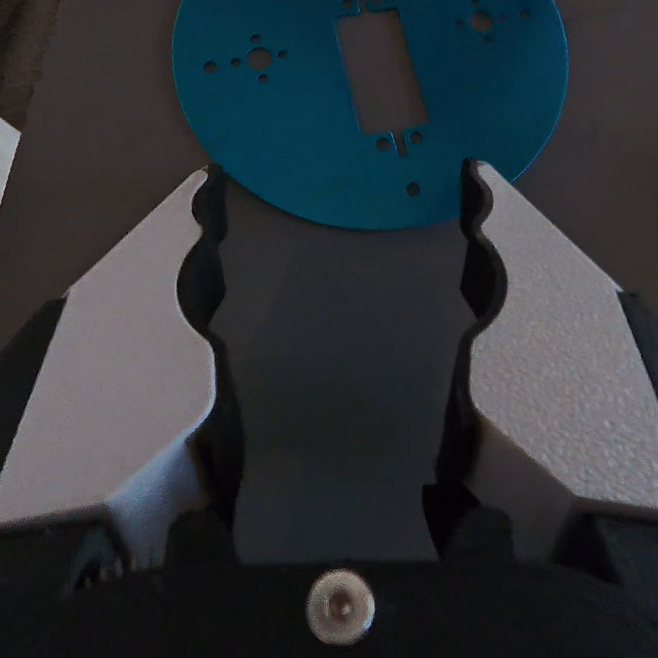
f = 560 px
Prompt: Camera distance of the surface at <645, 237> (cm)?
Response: 15.1 centimetres

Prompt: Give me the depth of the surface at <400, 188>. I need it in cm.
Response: 15.2 centimetres

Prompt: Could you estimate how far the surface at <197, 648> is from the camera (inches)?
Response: 2.2 inches

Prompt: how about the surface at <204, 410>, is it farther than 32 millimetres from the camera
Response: yes

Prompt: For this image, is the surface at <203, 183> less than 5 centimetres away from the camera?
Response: no

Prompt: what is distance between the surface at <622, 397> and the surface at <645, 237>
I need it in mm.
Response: 96 millimetres

